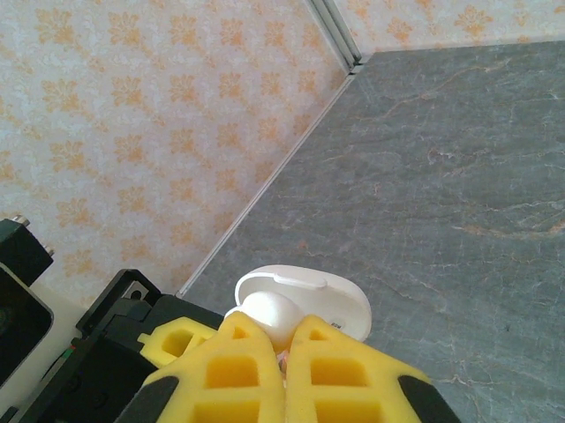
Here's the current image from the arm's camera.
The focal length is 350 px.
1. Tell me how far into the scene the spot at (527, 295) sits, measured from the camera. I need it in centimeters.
32.9 cm.
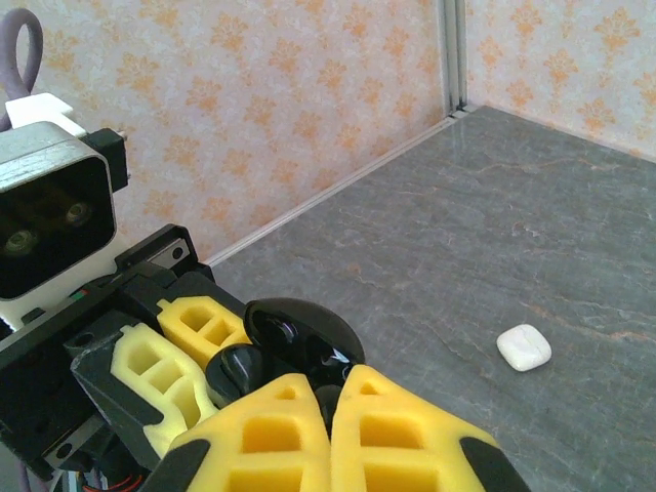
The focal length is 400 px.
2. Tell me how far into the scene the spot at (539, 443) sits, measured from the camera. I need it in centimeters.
36.3 cm.
